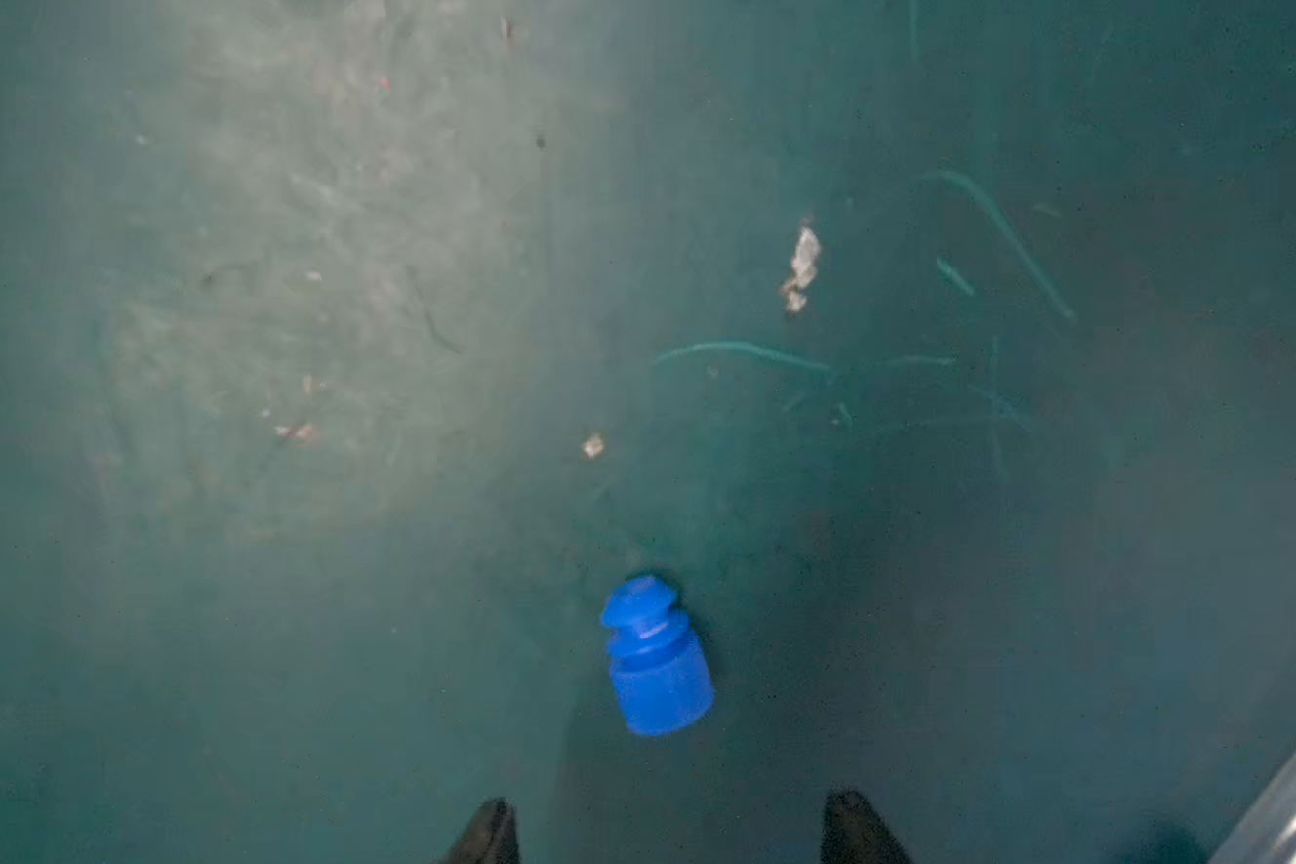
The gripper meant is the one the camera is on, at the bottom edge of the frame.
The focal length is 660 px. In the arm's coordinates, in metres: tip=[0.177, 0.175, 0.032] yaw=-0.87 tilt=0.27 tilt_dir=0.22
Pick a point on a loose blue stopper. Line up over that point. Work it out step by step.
Loose blue stopper: at (657, 661)
Where the gripper would land: (643, 735)
Gap right in the picture ~ 0.001 m
Gap up in the picture ~ 0.017 m
Picture right, in the arm's axes = (cos(yaw), sin(yaw)) = (cos(-0.87), sin(-0.87)) = (0.645, -0.764)
Picture up, in the arm's axes = (-sin(yaw), cos(yaw)) = (0.764, 0.645)
Move = gap right * picture right + gap up * picture up = 0.001 * (0.645, -0.764) + 0.017 * (0.764, 0.645) = (0.014, 0.010) m
Goal = tip + move = (0.177, 0.175) + (0.014, 0.010) = (0.191, 0.185) m
Distance to move = sqrt(0.014**2 + 0.010**2) = 0.017 m
Lined up already (within 0.02 m)? 0.017 < 0.02, so yes
